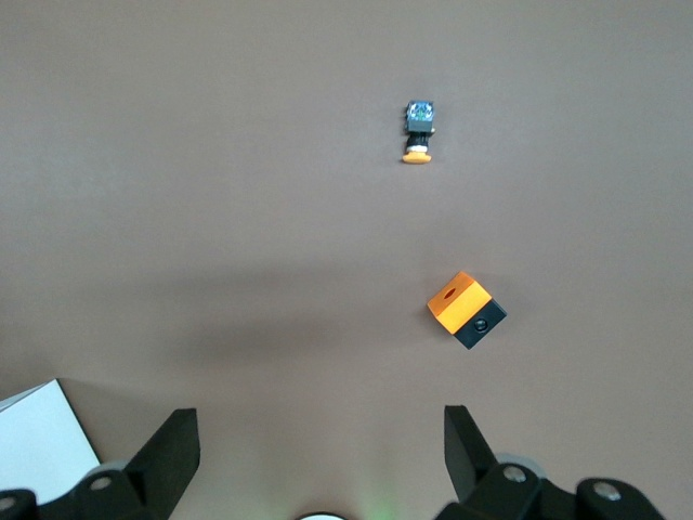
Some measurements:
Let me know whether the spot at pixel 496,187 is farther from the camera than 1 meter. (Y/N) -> N
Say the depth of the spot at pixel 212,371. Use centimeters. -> Around 65.0 centimeters.
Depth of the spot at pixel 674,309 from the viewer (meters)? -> Its depth is about 0.622 meters.
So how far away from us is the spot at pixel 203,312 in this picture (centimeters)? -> The camera is 63.4 centimeters from the spot at pixel 203,312.
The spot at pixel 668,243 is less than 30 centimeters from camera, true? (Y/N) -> N
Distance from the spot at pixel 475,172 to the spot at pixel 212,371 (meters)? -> Roughly 0.494 meters.
